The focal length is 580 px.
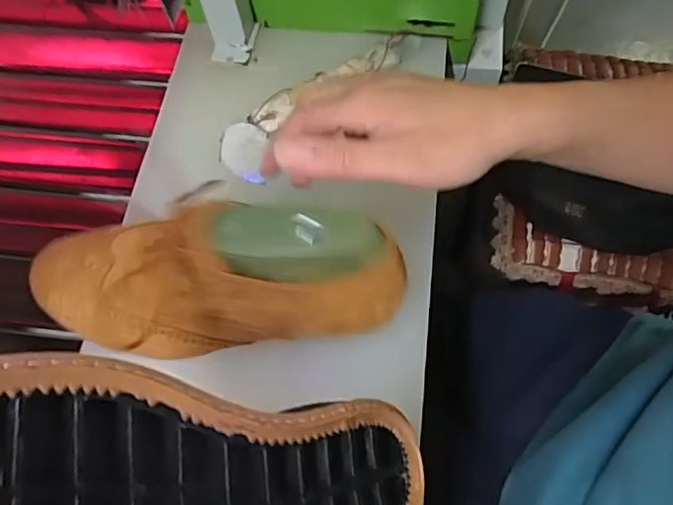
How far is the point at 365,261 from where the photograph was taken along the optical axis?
320 mm

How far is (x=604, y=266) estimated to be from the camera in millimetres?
651

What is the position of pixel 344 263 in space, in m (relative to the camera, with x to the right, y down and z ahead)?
(0.005, 0.006, 0.317)

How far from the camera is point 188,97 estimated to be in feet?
1.646

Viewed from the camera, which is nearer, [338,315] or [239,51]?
[338,315]

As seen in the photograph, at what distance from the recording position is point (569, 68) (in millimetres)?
724

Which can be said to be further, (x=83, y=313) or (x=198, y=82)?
(x=198, y=82)

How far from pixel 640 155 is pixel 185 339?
0.313 metres

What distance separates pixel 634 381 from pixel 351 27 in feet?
1.189

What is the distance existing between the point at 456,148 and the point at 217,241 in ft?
0.459

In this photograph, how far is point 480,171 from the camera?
1.059ft

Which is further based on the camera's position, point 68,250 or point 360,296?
point 68,250

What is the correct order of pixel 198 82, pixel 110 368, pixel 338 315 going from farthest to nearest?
1. pixel 198 82
2. pixel 338 315
3. pixel 110 368

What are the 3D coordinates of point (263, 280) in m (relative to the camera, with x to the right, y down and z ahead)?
(-0.041, 0.016, 0.334)

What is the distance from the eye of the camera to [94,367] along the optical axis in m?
0.204

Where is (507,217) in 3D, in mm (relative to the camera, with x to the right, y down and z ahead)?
(208, -43, 686)

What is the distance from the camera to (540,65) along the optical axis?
73.9cm

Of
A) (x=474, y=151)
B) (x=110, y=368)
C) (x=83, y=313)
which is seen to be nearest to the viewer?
(x=110, y=368)

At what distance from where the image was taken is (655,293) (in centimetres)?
65.8

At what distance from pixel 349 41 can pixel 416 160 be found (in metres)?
0.246

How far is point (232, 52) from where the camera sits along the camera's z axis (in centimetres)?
50.7

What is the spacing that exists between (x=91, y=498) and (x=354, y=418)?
12.6cm

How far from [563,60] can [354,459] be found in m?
0.637
